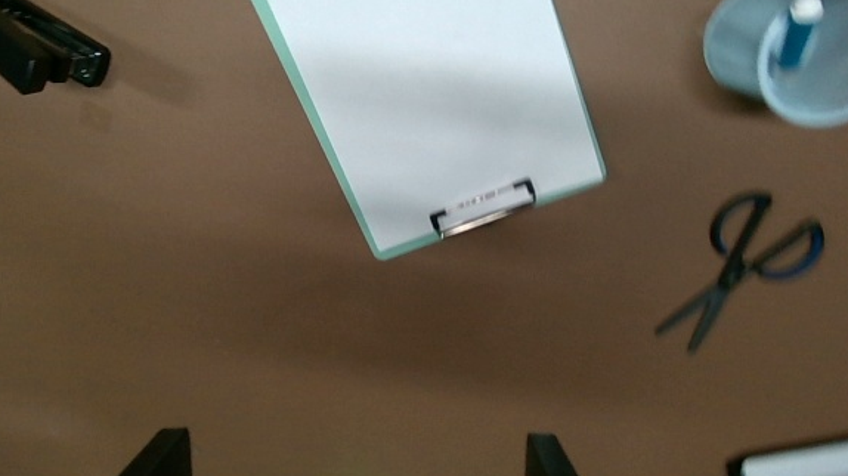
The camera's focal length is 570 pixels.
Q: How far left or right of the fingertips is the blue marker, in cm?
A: right by 24.8 centimetres
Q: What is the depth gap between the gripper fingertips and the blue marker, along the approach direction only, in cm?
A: 18.4 centimetres
